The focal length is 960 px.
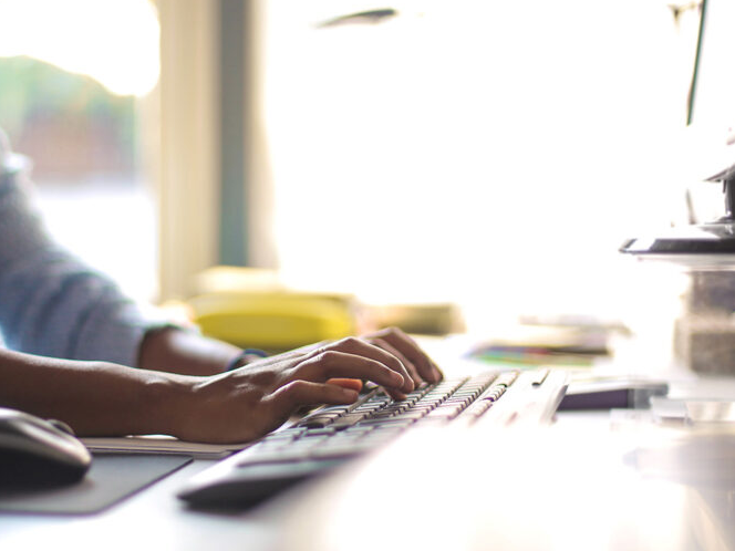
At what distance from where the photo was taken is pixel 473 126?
2488 mm

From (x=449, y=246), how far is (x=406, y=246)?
0.12 m

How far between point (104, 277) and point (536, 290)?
1.36 m

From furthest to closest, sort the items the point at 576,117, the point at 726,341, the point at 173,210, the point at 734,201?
the point at 173,210 > the point at 576,117 > the point at 726,341 > the point at 734,201

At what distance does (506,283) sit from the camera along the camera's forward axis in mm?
2474

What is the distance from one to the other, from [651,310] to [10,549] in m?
0.87

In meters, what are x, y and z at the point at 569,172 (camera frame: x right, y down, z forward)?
(0.49, -0.25, 2.38)

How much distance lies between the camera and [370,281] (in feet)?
8.63

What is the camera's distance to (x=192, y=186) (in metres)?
2.83

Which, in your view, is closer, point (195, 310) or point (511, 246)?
point (195, 310)

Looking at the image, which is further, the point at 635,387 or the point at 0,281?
the point at 0,281

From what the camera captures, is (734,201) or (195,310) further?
(195,310)

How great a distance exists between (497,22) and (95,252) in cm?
130

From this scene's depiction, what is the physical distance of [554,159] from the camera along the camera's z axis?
2.40 meters

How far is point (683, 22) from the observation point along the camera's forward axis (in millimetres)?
1536

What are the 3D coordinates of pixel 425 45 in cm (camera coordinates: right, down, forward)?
(15, -60, 252)

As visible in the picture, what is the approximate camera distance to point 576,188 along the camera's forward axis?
238 cm

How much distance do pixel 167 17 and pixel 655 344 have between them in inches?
79.1

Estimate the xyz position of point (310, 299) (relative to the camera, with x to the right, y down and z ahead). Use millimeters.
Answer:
(-115, 48, 1933)

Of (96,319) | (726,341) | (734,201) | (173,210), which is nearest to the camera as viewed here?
(734,201)

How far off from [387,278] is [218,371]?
148 centimetres

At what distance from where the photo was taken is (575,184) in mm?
2382

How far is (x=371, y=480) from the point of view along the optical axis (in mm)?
462
